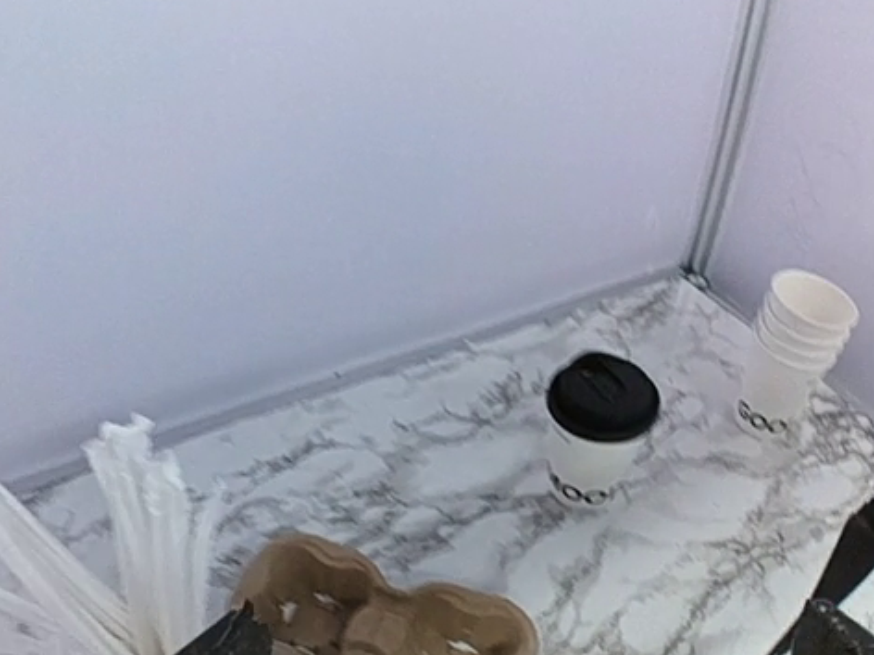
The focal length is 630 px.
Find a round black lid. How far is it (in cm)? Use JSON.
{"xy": [600, 400], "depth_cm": 46.6}
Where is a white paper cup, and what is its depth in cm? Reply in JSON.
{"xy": [774, 395], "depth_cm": 57.4}
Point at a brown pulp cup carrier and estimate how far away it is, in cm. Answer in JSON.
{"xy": [445, 654], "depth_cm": 40.7}
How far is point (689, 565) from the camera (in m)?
0.487
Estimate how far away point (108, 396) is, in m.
0.502
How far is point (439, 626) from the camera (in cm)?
41.3
